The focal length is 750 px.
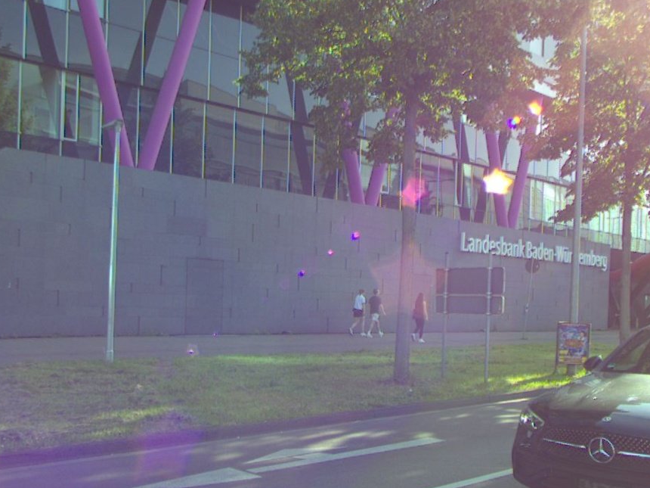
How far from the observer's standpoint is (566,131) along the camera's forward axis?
70.1 ft

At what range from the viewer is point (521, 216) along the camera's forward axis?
1519 inches

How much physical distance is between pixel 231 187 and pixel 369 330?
714 cm

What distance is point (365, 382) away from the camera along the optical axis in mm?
13501

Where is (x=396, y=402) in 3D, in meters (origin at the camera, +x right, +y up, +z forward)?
(1.04, -2.25, 11.13)

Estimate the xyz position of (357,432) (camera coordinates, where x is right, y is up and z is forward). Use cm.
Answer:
(38, -222, 915)

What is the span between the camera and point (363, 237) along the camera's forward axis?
29.8 m

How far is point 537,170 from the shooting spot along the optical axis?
137 ft

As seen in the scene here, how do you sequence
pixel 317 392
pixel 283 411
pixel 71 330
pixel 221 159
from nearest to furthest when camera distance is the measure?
pixel 283 411 → pixel 317 392 → pixel 71 330 → pixel 221 159

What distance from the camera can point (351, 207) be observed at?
29277mm

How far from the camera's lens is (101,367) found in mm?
13342

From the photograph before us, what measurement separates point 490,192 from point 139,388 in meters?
30.5

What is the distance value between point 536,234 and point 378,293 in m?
14.6

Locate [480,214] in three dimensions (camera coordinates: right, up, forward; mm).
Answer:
(7579, 1325, 38604)

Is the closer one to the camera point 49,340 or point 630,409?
point 630,409

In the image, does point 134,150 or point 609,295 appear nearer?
point 134,150

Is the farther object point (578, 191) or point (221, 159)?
point (221, 159)

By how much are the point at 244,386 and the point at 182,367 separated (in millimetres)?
2774

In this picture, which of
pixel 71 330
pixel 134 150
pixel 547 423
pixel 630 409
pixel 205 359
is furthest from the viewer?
pixel 134 150

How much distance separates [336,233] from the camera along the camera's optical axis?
1129 inches

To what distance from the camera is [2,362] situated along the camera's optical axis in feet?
43.7

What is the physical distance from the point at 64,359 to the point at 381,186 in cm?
2076

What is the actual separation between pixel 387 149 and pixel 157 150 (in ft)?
34.7
